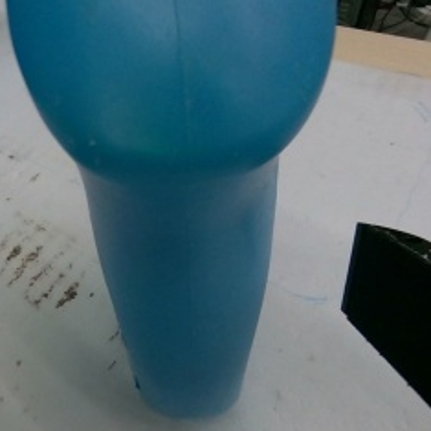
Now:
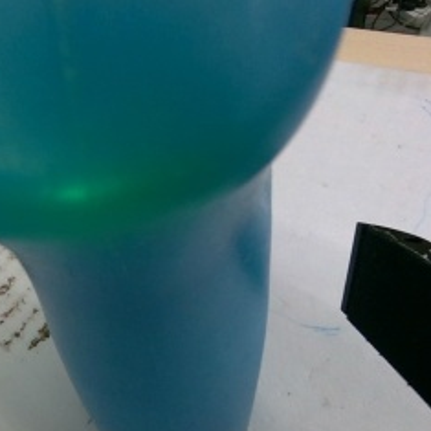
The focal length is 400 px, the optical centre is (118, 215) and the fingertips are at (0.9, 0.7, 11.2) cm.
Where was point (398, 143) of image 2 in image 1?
[391, 141]
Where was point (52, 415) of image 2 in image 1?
[77, 361]
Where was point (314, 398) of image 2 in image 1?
[301, 355]
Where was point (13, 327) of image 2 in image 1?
[42, 288]
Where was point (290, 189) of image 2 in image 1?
[292, 178]
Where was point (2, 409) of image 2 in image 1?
[34, 356]
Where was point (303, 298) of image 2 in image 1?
[297, 272]
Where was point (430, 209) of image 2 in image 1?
[413, 202]
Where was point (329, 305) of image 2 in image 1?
[319, 279]
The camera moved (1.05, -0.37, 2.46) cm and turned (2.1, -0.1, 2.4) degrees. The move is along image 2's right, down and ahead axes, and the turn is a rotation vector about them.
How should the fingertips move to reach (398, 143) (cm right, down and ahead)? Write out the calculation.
Same point in image 1: (391, 141)
Lens distortion: small
Without the rotation = (391, 141) rotated by (-2.1, 0.1, -2.4) degrees = (387, 145)
Shift in x = 387 - 398 = -11 px
Pixels from centre = 387 - 118 = 269 px
Depth = (focal length · move right - pixels from centre · move ahead) / shift = (400 · 1.05 - 269 · 2.46) / (-11) = (420 - 661.74) / (-11) = -241.74 / (-11) = 22.0 cm
Right of the camera ≈ 15.6 cm
Down from the camera ≈ -4.0 cm
Offset = (right, down, depth) - fingertips = (15.6, -4.0, 22.0) - (0.9, 0.7, 11.2) = (14.7, -4.7, 10.8) cm
Between the fingers? no
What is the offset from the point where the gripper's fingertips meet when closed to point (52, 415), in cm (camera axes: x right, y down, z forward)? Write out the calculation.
Same point in image 1: (77, 361)
Lens distortion: small
Without the rotation = (77, 361) rotated by (-2.1, 0.1, -2.4) degrees = (84, 379)
Shift in y = 379 - 415 = -36 px
Pixels from centre = 379 - 215 = 164 px
Depth = (focal length · move down - pixels from centre · move ahead) / shift = (400 · (-0.37) - 164 · 2.46) / (-36) = (-148 - 403.44) / (-36) = -551.44 / (-36) = 15.3 cm
Right of the camera = (x - centre x) · depth / focal length = (52 - 118) · 15.3 / 400 = -2.5 cm
Down from the camera = (y - centre y) · depth / focal length = (415 - 215) · 15.3 / 400 = 7.7 cm
Offset = (right, down, depth) - fingertips = (-2.5, 7.7, 15.3) - (0.9, 0.7, 11.2) = (-3.4, 7.0, 4.1) cm
Between the fingers? no
